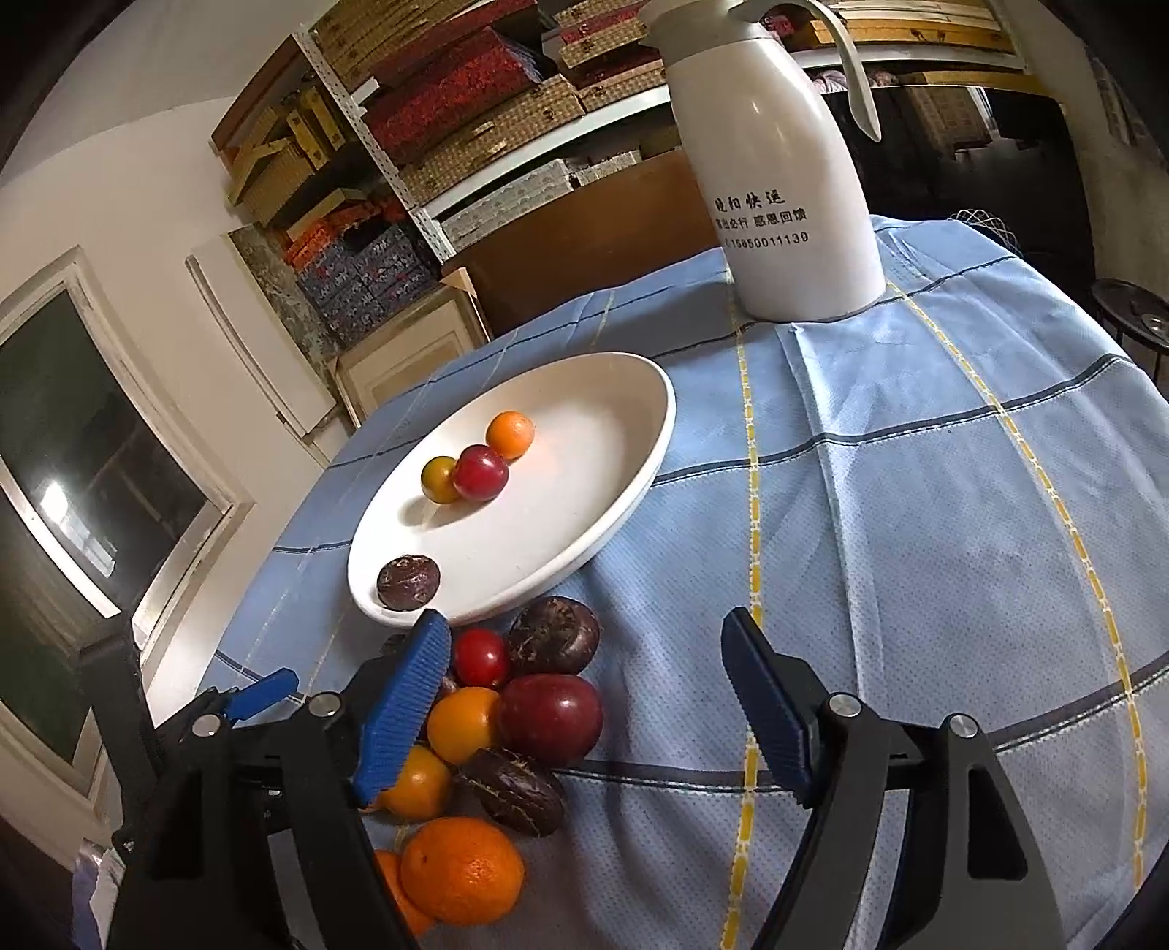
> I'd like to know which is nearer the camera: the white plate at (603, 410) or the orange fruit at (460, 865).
the orange fruit
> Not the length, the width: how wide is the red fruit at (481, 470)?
3.8 centimetres
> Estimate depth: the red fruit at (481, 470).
30.2 centimetres
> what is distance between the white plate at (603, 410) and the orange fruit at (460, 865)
30.1 centimetres
